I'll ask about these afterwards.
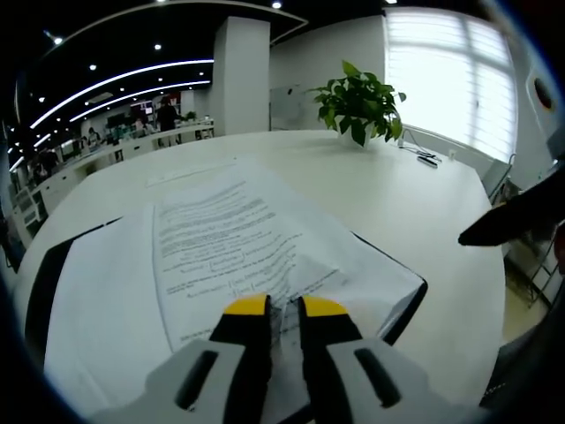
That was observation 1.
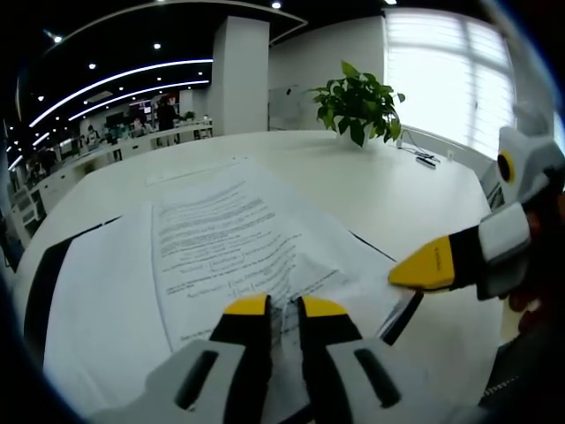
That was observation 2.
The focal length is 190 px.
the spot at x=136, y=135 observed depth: 258 cm
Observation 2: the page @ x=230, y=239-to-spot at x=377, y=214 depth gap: 7 cm
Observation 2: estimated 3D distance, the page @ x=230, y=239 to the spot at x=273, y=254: 5 cm
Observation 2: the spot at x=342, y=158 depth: 51 cm
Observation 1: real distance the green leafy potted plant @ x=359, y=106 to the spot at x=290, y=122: 276 cm
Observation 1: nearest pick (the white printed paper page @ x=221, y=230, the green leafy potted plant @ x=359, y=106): The white printed paper page
